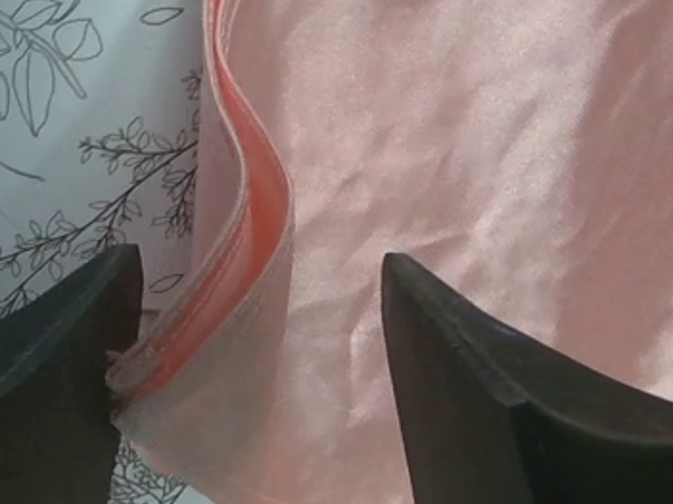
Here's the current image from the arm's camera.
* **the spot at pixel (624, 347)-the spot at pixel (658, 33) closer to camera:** The spot at pixel (658, 33).
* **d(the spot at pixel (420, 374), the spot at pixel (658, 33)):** 14.2 centimeters.
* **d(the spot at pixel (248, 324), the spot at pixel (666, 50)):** 13.9 centimeters.
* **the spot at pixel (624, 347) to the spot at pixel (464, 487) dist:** 17.7 centimeters.
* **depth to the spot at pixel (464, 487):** 9.5 centimeters.
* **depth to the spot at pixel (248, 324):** 18.4 centimeters.
